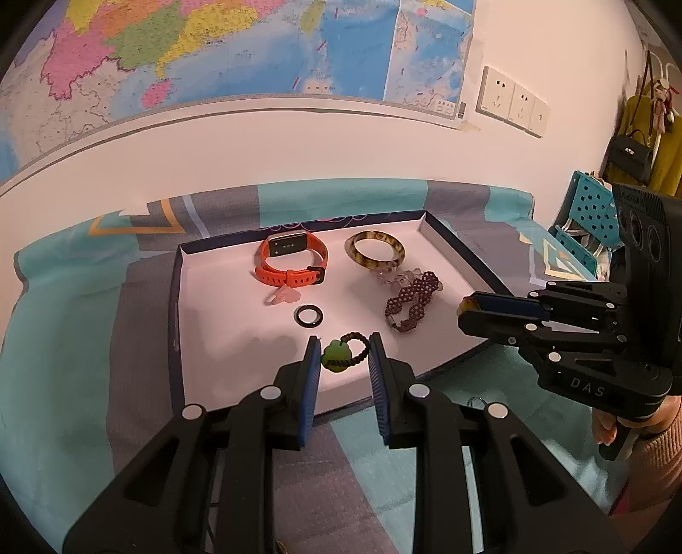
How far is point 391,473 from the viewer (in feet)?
0.427

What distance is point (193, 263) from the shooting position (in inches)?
9.14

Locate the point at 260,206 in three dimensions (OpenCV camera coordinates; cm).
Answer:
(-10.0, -8.3, 30.0)

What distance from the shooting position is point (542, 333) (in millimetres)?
109

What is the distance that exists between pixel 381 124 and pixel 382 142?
0.027m

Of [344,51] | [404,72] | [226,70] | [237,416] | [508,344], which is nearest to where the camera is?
[237,416]

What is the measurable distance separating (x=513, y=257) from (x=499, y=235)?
2.16 inches

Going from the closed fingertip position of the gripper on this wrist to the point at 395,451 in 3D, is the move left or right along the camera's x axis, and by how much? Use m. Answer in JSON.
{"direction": "right", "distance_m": 0.035}

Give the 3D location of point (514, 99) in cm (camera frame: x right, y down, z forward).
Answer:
(31.7, -32.5, 32.3)

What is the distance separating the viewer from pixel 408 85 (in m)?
0.276

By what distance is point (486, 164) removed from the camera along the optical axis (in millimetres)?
415

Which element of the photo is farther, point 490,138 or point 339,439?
point 490,138

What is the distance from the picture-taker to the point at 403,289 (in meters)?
0.239

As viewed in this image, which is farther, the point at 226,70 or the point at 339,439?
the point at 226,70

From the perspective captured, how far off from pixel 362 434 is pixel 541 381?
11.5 centimetres

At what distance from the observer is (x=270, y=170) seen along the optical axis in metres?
0.297

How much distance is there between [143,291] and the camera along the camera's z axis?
0.667 ft

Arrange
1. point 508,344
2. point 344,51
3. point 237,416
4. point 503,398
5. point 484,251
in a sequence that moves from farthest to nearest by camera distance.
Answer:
point 484,251 > point 344,51 > point 503,398 > point 508,344 > point 237,416

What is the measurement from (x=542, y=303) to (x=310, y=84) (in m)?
0.312

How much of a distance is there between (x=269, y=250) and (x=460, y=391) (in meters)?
0.218

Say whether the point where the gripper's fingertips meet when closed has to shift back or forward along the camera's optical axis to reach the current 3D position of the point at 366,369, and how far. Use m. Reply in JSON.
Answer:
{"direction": "forward", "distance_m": 0.056}

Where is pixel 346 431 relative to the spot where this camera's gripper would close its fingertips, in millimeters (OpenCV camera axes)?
(3, 68, 21)

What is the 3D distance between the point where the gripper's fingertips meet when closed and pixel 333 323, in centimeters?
8.4

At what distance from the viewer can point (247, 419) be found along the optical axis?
0.212 ft

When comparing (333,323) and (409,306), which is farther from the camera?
(409,306)

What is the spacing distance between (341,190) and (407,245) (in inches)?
4.39

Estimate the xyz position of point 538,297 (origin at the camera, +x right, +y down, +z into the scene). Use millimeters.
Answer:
(132, 15, 141)
